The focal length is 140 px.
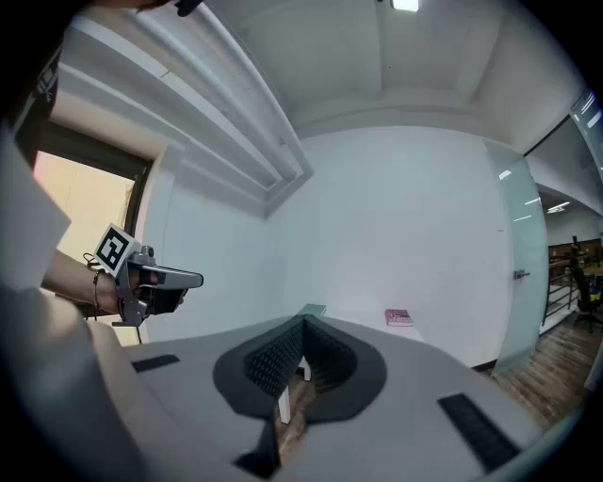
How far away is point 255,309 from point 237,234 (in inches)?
28.67

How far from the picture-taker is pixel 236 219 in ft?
3.677

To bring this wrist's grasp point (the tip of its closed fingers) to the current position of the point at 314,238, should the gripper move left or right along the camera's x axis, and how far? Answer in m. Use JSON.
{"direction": "right", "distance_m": 0.106}

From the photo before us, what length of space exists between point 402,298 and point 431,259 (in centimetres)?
39.7

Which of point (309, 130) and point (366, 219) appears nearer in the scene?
point (366, 219)

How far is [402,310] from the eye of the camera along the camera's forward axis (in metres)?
0.909

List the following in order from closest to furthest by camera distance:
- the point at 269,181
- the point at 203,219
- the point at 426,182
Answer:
the point at 203,219 < the point at 426,182 < the point at 269,181

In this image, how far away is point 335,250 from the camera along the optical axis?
119.4 cm

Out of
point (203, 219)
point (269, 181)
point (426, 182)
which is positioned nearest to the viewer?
point (203, 219)

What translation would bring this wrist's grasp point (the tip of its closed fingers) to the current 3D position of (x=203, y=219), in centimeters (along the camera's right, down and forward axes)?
(-66.5, -19.8, 73.2)

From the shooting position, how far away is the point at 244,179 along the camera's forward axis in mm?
1193

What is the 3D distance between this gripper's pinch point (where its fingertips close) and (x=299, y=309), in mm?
1286

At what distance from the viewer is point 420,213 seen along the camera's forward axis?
969 millimetres

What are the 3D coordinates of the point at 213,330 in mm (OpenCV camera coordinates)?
(-645, 646, 826)

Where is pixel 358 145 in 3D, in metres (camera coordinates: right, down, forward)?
(0.545, -0.946, 1.198)

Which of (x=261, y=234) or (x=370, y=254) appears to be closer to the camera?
(x=370, y=254)

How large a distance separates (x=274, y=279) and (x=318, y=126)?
1812 mm

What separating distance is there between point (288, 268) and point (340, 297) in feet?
1.752

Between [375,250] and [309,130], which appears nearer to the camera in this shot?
[375,250]

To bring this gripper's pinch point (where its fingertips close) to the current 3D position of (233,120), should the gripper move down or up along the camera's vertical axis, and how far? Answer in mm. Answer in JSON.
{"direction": "up", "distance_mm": 796}

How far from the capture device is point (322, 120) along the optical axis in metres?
1.422

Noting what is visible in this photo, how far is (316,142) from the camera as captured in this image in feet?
4.461

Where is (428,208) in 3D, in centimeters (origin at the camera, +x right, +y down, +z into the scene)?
(103.9, -27.3, 94.6)

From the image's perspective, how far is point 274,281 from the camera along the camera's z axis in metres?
1.368

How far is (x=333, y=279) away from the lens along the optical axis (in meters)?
1.178

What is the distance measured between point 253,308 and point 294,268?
1.785ft

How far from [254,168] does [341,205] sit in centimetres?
87.8
